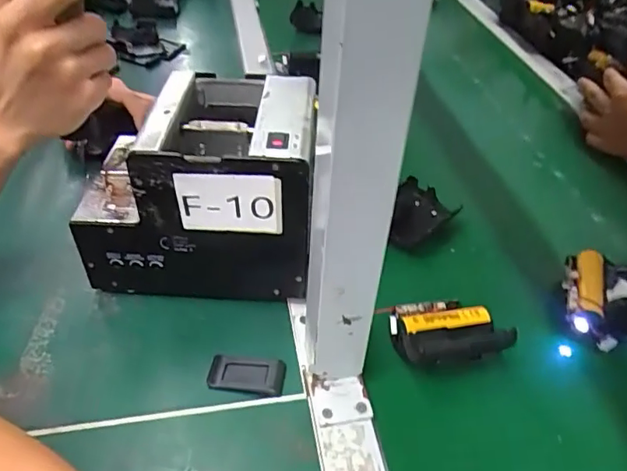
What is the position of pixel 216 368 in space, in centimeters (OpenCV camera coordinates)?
(-7.3, 10.0, 40.5)

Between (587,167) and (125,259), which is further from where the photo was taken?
(587,167)

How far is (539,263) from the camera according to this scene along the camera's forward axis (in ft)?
2.224

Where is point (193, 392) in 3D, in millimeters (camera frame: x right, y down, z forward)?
(-87, 114, 391)

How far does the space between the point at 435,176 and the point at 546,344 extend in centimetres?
24.7

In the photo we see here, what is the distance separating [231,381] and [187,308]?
3.24 inches

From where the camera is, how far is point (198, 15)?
1060 mm

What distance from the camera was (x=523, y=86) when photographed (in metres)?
0.950

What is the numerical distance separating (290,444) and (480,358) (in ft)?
0.506

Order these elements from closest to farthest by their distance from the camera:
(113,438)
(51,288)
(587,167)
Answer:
(113,438)
(51,288)
(587,167)

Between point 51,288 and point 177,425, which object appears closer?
point 177,425

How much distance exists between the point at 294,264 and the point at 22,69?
0.771 ft

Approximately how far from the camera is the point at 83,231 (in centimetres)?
41.2

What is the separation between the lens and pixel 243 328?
0.431m

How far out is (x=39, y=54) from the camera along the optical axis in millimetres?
352

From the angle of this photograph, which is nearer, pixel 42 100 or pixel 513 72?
pixel 42 100

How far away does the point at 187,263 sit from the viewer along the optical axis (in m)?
0.426

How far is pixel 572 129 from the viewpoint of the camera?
31.20 inches

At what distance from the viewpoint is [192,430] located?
0.373 m

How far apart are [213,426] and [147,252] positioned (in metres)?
0.141

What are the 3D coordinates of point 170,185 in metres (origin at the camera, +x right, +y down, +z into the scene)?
(-0.100, -0.035, 0.375)

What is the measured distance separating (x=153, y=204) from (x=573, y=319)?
1.137 ft

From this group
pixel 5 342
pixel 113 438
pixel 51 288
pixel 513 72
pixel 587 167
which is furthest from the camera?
pixel 513 72
